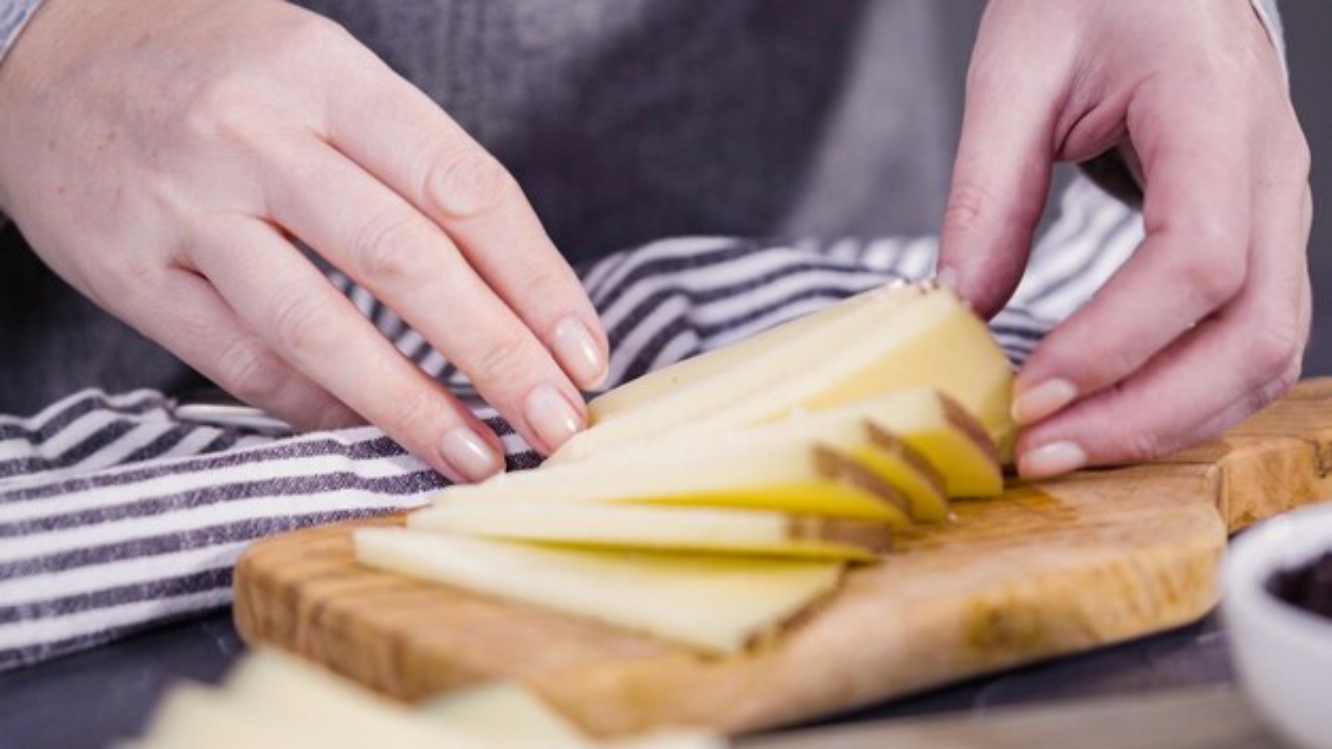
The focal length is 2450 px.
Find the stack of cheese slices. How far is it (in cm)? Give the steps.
Position in the image: (733, 475)
Endpoints: (369, 564), (1007, 373)
Apparent size = sqrt((1007 - 369)^2 + (564 - 373)^2) = 666 px
Actual size ≈ 14.2 cm
Distance = focal length * actual size / apparent size = 2450 * 14.2 / 666 = 52.2 cm
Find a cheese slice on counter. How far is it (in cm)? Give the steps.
Position in the image: (618, 584)
Endpoints: (358, 554), (822, 596)
Apparent size = sqrt((822 - 358)^2 + (596 - 554)^2) = 466 px
Actual size ≈ 9.4 cm
Distance = focal length * actual size / apparent size = 2450 * 9.4 / 466 = 49.4 cm
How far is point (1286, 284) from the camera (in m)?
0.579
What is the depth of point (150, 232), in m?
0.607
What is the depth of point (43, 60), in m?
0.642
